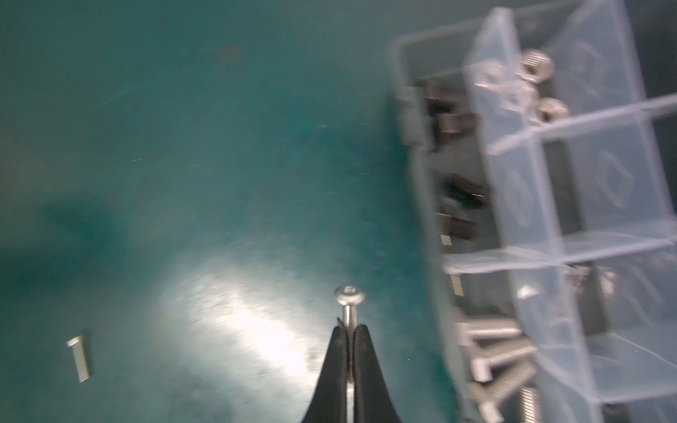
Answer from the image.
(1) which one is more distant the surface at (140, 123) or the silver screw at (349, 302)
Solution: surface at (140, 123)
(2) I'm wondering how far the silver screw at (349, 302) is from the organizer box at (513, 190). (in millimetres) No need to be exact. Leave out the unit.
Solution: 146
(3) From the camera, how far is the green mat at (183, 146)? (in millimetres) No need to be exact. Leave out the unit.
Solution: 215
